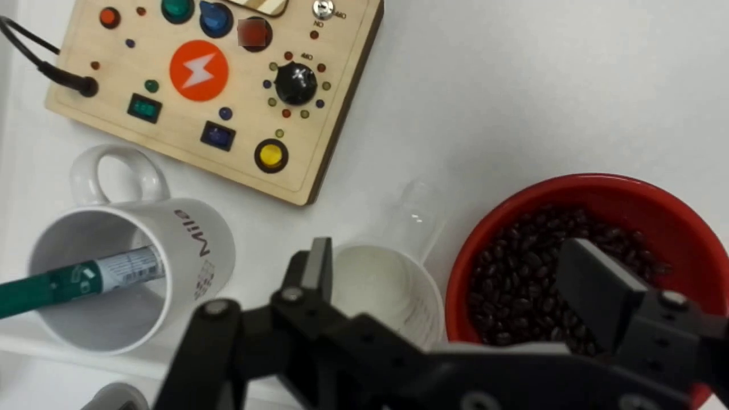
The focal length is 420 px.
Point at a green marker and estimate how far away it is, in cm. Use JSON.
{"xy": [97, 277], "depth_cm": 22.8}
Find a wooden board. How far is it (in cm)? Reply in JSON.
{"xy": [135, 64], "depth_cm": 27.9}
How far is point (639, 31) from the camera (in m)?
0.29
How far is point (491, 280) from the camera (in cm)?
28.5
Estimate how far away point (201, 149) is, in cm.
27.9
